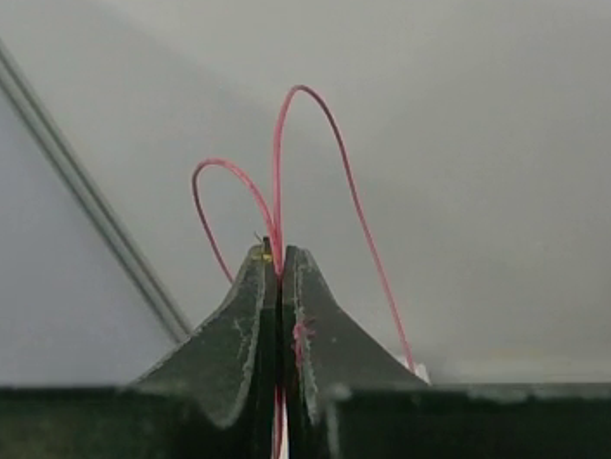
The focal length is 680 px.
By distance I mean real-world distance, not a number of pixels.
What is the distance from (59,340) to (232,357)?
0.963 metres

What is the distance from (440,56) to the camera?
0.691 meters

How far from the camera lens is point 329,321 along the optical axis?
102 mm

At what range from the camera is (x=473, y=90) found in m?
0.702

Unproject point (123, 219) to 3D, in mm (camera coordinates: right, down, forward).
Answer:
(-282, -17, 1047)

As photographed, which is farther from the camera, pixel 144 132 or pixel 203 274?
pixel 203 274

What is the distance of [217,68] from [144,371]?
1.772 feet

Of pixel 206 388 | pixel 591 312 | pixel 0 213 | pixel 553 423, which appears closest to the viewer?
pixel 553 423

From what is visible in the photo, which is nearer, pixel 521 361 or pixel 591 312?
pixel 591 312

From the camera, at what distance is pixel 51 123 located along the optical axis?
0.972 m

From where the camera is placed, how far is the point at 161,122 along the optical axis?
2.927ft

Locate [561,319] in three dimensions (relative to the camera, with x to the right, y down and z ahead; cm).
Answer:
(31.5, 11.0, 85.1)

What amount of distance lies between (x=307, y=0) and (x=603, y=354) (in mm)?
565

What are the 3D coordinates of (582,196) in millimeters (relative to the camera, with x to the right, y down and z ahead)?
(298, -36, 733)

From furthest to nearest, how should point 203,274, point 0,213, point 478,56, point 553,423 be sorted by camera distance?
point 203,274 > point 0,213 > point 478,56 > point 553,423

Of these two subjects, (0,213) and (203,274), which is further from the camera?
(203,274)

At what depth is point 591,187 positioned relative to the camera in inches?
28.44

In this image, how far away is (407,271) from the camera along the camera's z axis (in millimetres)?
897

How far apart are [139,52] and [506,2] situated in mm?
449

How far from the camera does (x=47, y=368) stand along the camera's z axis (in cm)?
95.7

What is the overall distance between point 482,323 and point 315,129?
341 millimetres

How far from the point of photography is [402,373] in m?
0.082

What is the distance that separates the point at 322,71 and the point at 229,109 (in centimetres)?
14.4
